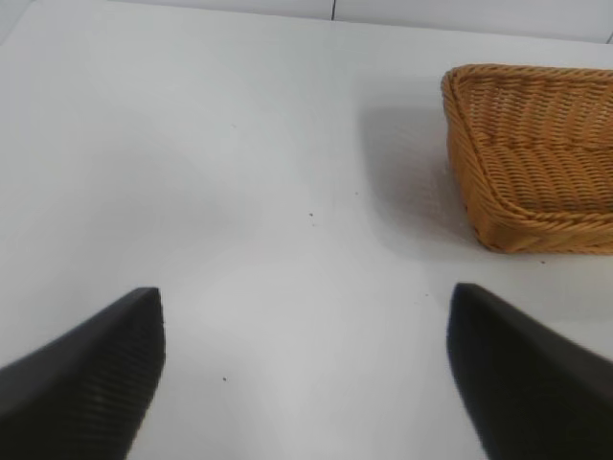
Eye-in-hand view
How far off is the basket at pixel column 532, row 158 from whoever took this picture?
A) 43.6 inches B) 9.1 inches C) 19.9 inches
C
Can you tell how far the spot at pixel column 23, row 91 is from the camera?
A) 11.2 inches B) 38.7 inches C) 20.8 inches D) 72.1 inches
C
Tell me how far into the scene the spot at pixel column 543, row 77 sits, measured from the camera.
A) 9.9 inches B) 5.1 inches C) 19.2 inches
C
camera distance: the spot at pixel column 538, row 65 less than the spot at pixel column 540, row 149?
A) No B) Yes
A
Which is the far one, the spot at pixel column 529, row 157 or the spot at pixel column 449, row 404?
A) the spot at pixel column 529, row 157 B) the spot at pixel column 449, row 404
A
